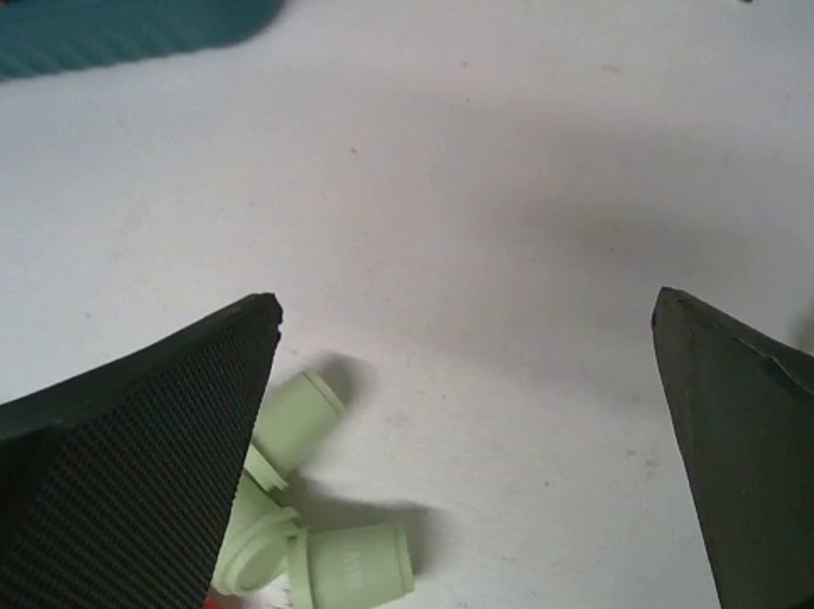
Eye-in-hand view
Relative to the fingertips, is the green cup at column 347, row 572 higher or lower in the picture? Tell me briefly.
The green cup at column 347, row 572 is lower in the picture.
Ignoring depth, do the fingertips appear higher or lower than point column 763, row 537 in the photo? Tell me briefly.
The fingertips are higher in the photo.
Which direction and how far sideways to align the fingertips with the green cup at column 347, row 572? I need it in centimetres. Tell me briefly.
Estimate: 3.6cm left.
